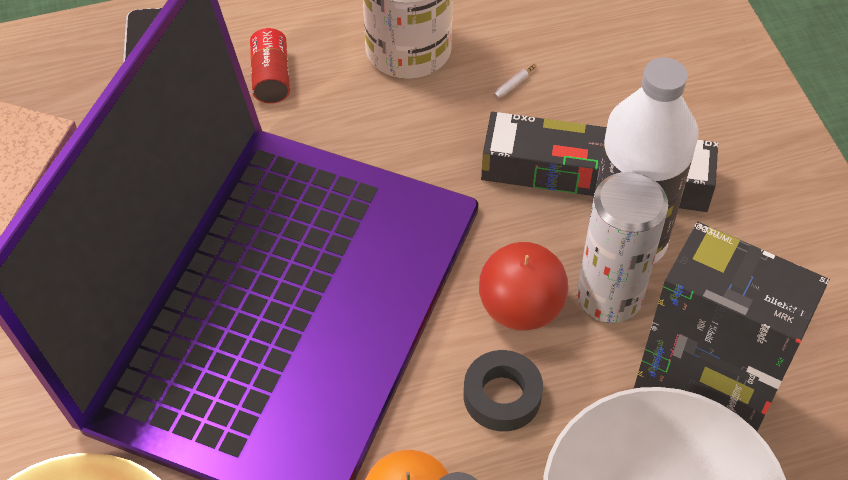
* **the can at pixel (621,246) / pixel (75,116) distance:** 509 millimetres.
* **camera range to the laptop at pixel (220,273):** 1022 millimetres.
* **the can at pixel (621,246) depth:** 919 millimetres.
